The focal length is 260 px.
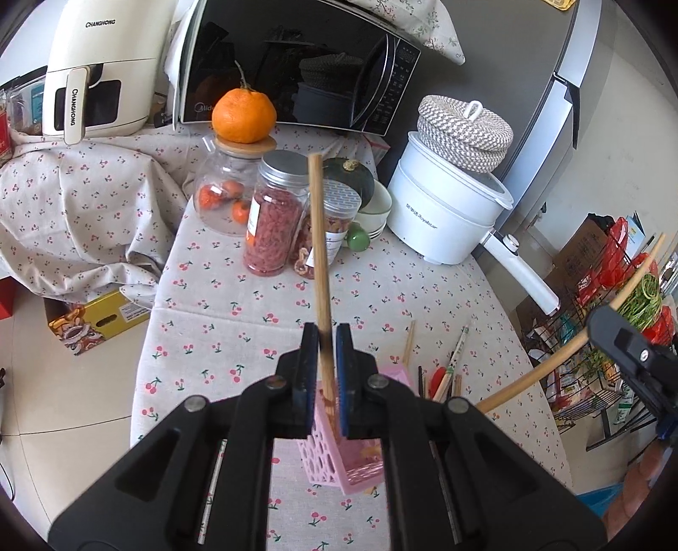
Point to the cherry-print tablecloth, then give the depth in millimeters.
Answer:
[237,339], 253 millimeters

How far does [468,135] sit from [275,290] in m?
0.332

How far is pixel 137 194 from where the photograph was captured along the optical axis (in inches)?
13.11

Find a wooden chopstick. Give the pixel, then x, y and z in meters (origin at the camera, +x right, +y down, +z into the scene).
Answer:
(320, 237), at (-0.003, -0.012, 0.110)

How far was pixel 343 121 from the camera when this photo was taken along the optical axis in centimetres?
48.0

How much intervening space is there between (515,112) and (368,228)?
49.4 centimetres

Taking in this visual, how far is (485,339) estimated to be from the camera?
0.370 m

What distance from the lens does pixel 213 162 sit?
0.995 feet

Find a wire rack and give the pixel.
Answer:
(593,360)

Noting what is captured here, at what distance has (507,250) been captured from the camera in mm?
391

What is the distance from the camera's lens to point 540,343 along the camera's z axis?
1.634 feet

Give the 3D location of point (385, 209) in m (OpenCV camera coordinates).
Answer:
(0.092, -0.090, 0.400)

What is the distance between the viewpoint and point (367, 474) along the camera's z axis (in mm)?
123

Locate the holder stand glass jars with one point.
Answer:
(276, 221)

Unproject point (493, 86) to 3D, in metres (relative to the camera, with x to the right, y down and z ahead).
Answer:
(0.410, -0.445, 0.429)

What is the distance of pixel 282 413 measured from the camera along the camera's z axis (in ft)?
0.222

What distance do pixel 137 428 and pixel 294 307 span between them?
0.223m

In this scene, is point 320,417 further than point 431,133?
No

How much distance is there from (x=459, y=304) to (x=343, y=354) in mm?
390

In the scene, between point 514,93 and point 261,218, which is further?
point 514,93

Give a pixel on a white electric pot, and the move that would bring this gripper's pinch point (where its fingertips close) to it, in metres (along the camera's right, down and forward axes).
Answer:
(445, 208), offset (0.188, -0.127, 0.248)

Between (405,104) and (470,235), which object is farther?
(405,104)

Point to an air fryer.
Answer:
[93, 68]
